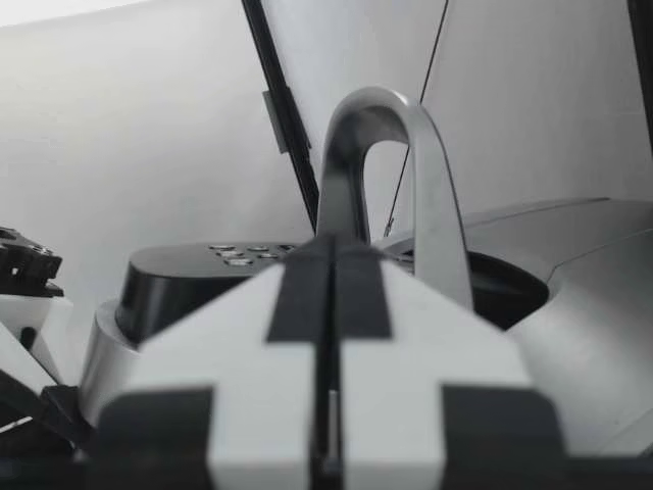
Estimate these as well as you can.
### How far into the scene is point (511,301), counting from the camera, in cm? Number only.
26.5

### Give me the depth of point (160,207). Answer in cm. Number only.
86.6

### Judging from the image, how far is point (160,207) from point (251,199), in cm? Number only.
12.2

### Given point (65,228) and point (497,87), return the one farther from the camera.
point (65,228)

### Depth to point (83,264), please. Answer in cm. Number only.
89.5

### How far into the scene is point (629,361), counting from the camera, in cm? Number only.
20.5

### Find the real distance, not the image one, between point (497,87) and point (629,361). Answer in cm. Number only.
28.6

